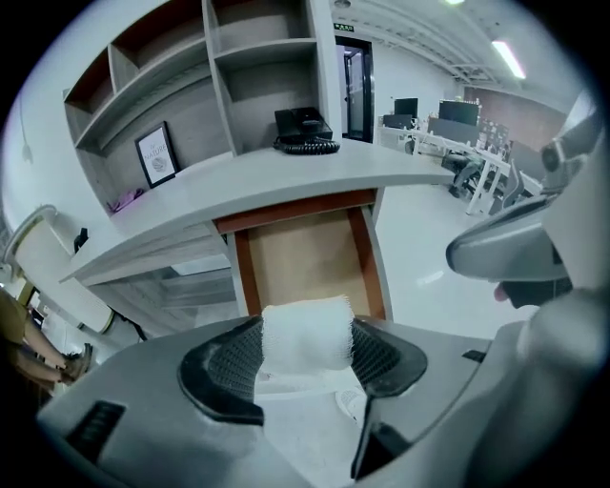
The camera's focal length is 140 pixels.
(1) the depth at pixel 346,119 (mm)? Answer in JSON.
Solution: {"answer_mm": 2955}
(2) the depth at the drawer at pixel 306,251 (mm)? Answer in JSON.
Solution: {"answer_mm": 239}
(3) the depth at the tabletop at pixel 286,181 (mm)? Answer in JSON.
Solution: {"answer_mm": 116}
